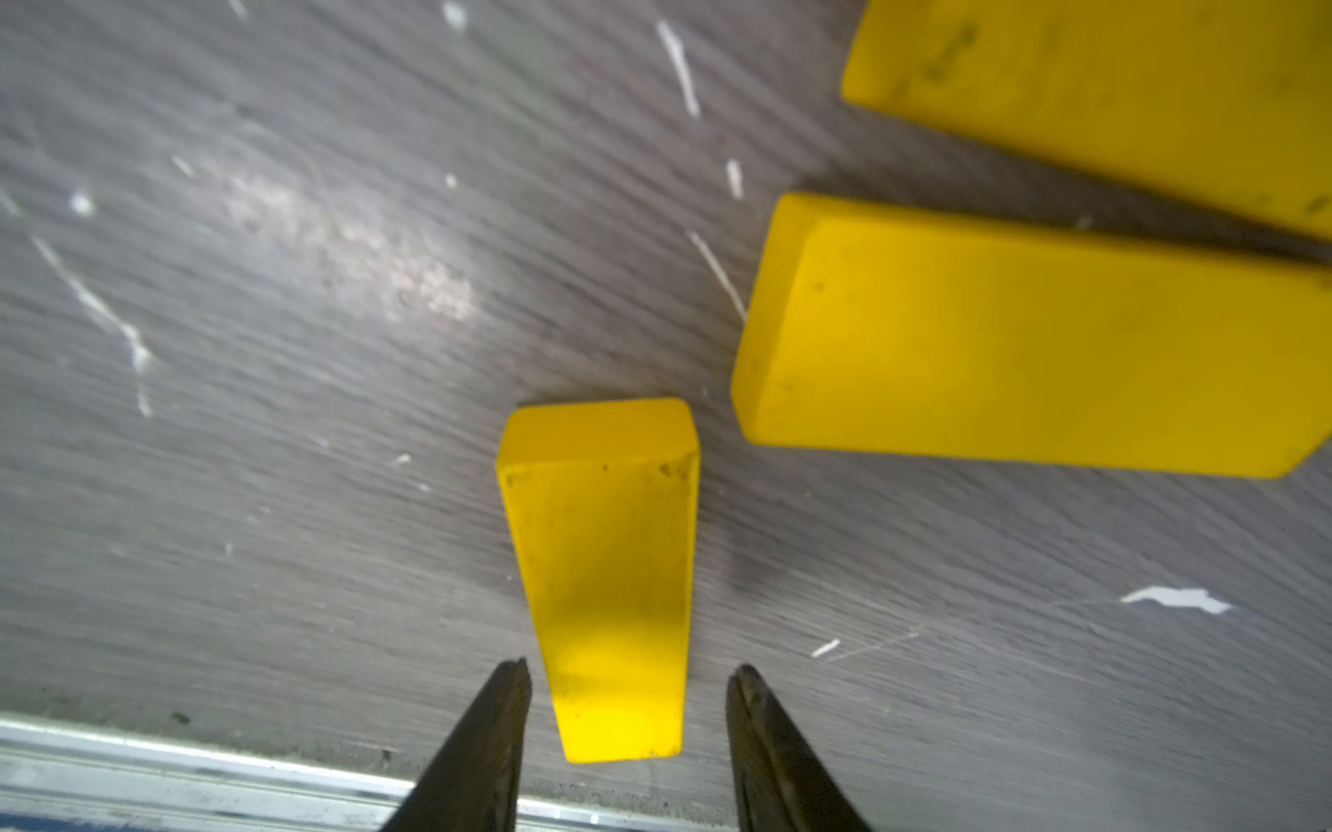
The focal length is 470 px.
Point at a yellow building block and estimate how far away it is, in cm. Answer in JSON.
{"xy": [599, 466], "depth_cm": 6.4}
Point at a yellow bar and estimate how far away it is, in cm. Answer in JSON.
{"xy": [1176, 96], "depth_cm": 4.6}
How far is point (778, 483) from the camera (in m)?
0.088
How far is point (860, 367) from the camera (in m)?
0.060
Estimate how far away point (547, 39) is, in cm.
5.1
